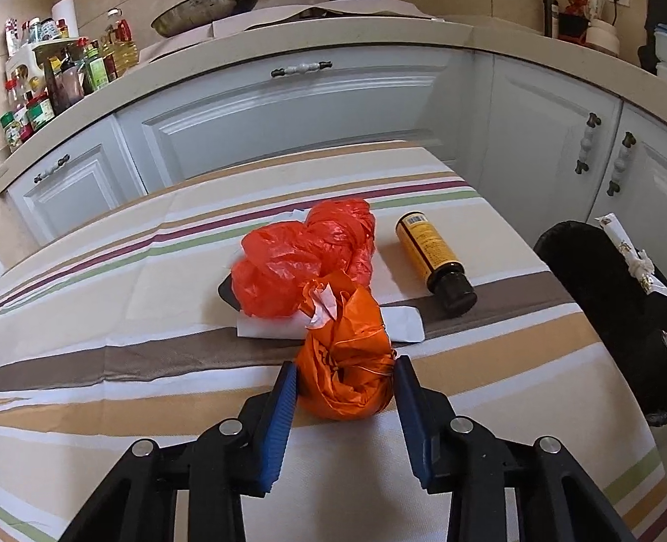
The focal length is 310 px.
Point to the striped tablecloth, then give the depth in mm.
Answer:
(92, 308), 193 mm

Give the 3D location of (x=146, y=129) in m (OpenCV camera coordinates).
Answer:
(-0.388, -0.301, 0.495)

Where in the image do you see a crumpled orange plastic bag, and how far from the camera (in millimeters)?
[349, 336], 110 millimeters

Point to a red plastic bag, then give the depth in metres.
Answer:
(305, 252), 0.136 metres

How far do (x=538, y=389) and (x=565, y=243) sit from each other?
0.296m

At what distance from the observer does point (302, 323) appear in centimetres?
14.3

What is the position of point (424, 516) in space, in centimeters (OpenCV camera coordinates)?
(3.5, 9.5, 8.5)

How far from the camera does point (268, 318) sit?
5.51 inches

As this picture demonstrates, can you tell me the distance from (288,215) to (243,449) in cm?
19.3

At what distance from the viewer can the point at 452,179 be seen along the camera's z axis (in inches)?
10.39

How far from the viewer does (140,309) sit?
185 millimetres

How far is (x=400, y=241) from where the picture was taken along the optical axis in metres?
0.203

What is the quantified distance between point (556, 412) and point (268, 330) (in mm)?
149

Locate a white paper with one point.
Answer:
(405,326)

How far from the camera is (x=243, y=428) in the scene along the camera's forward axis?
0.074 metres

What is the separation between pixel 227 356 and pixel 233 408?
3.1cm

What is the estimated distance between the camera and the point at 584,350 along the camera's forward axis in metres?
0.122

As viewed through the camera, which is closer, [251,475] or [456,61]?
[251,475]

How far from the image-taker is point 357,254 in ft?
0.527

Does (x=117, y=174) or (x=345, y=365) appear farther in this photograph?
(x=117, y=174)

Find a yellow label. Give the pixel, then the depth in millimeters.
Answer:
[432, 258], 160 millimeters

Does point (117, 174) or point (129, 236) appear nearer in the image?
point (129, 236)
